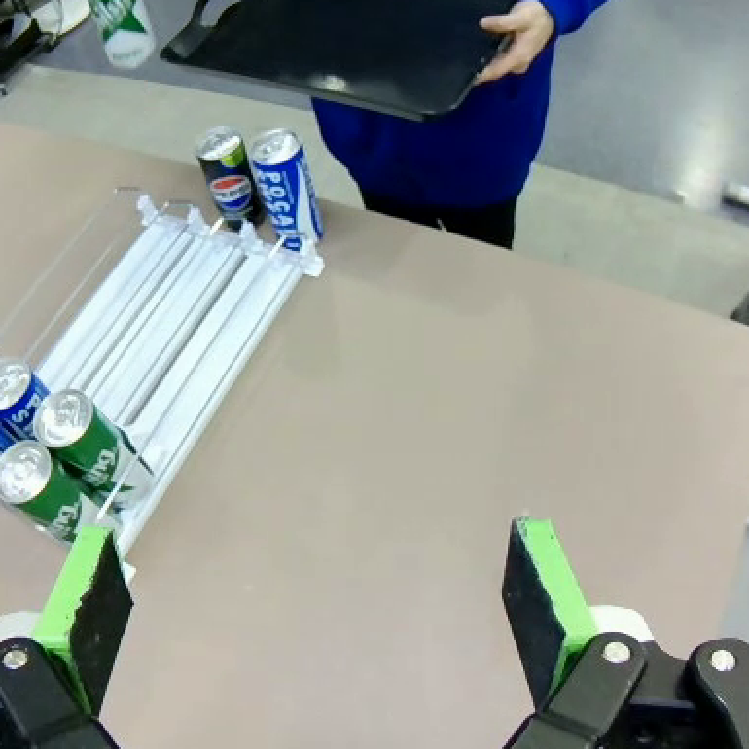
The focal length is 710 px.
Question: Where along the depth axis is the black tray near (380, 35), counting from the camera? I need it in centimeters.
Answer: Roughly 78.3 cm.

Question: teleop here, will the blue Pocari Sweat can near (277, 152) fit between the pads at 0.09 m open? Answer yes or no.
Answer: Yes.

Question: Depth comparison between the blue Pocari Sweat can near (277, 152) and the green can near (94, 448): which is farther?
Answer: I think the blue Pocari Sweat can.

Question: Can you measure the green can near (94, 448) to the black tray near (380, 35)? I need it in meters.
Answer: My estimate is 0.554 m.

